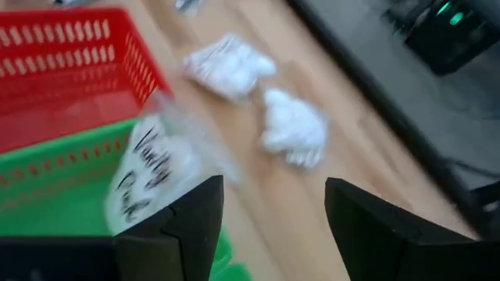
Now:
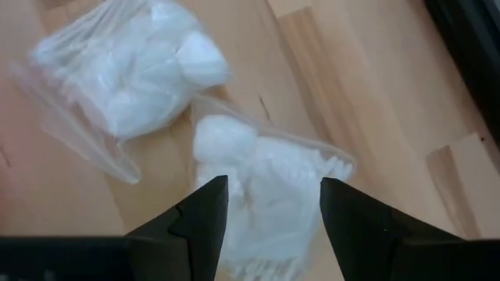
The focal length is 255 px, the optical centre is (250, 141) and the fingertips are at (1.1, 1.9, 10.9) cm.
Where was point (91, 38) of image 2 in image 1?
[222, 51]
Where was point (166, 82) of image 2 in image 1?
[253, 71]
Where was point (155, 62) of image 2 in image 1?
[249, 63]
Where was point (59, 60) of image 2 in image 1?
[207, 59]
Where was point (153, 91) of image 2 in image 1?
[249, 73]
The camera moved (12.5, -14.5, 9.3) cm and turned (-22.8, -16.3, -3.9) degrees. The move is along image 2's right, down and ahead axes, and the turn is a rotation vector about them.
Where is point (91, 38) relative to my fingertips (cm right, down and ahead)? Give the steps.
In image 1: (222, 51)
Lens distortion: small
Corrected for the turn = (222, 51) rotated by (22.8, 16.3, 3.9) degrees = (311, -93)
Shift in x = 311 − 91 = 220 px
Pixels from centre = 311 − 250 = 61 px
Depth = (focal length × move right − pixels from centre × move ahead) ÷ shift = (255 × 12.5 − 61 × 9.3) ÷ 220 = (3187.5 − 567.3) ÷ 220 = 2620.2 ÷ 220 = 11.9 cm
Right of the camera = (x − centre x) × depth ÷ focal length = (91 − 250) × 11.9 ÷ 255 = -7.4 cm
Down from the camera = (y − centre y) × depth ÷ focal length = (38 − 141) × 11.9 ÷ 255 = -4.8 cm
From the fingertips = (right, down, depth) − fingertips = (-7.4, -4.8, 11.9) − (1.1, 1.9, 10.9) = (-8.5, -6.7, 1.0) cm
Would the fingertips close on that exact spot? no
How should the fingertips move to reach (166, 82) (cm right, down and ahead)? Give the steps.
In image 1: (253, 71)
Lens distortion: small
Corrected for the turn = (253, 71) rotated by (22.8, 16.3, 3.9) degrees = (349, -65)
Shift in x = 349 − 166 = 183 px
Pixels from centre = 349 − 250 = 99 px
Depth = (focal length × move right − pixels from centre × move ahead) ÷ shift = (255 × 12.5 − 99 × 9.3) ÷ 183 = (3187.5 − 920.7) ÷ 183 = 2266.8 ÷ 183 = 12.4 cm
Right of the camera = (x − centre x) × depth ÷ focal length = (166 − 250) × 12.4 ÷ 255 = -4.1 cm
Down from the camera = (y − centre y) × depth ÷ focal length = (82 − 141) × 12.4 ÷ 255 = -2.9 cm
From the fingertips = (right, down, depth) − fingertips = (-4.1, -2.9, 12.4) − (1.1, 1.9, 10.9) = (-5.2, -4.8, 1.5) cm
Would the fingertips close on that exact spot? no
